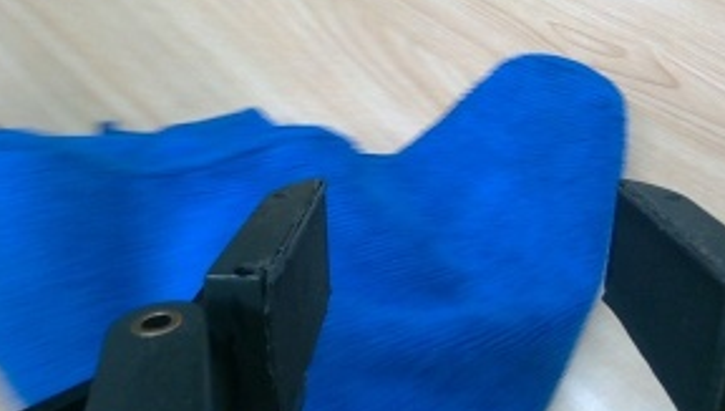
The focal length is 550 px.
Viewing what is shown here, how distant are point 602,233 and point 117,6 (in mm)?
258

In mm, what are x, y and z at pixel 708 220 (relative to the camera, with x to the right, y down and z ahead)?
(53, 2, 78)

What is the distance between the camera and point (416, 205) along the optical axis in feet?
0.63

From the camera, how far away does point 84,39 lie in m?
0.28

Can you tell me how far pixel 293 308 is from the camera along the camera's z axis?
80mm

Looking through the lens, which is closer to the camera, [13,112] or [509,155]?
[509,155]

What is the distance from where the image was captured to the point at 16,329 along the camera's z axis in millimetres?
174

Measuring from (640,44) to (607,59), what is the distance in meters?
0.02

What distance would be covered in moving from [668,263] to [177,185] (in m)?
0.16

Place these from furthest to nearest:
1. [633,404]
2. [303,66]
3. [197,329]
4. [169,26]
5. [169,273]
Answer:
[169,26]
[303,66]
[169,273]
[633,404]
[197,329]

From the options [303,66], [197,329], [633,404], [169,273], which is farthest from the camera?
[303,66]

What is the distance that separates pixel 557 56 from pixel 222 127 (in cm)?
13.8

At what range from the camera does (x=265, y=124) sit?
222 millimetres

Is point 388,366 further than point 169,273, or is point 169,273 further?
point 169,273

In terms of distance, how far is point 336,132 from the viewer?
8.54 inches

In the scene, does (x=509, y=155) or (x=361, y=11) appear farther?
(x=361, y=11)

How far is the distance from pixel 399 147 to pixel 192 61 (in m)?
0.11

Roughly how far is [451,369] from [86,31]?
0.24 metres

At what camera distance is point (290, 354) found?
0.08 m

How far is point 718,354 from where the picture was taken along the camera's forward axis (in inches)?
2.61

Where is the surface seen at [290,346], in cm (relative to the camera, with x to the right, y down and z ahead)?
(-1.0, 2.0, 8.0)

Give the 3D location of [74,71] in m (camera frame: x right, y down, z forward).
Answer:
(-0.133, -0.062, 0.266)

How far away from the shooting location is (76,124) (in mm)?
248
